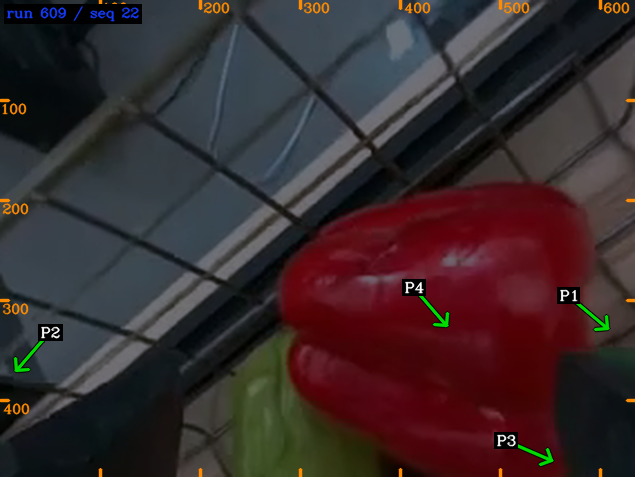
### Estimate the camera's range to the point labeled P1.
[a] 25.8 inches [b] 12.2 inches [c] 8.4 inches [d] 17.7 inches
[c] 8.4 inches

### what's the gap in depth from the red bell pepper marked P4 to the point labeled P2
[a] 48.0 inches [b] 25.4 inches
[a] 48.0 inches

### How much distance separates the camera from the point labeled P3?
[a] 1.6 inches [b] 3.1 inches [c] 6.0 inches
[c] 6.0 inches

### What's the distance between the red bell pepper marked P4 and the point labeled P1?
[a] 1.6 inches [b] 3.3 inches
[b] 3.3 inches

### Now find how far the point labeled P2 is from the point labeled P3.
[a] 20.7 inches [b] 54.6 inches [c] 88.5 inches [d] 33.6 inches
[b] 54.6 inches

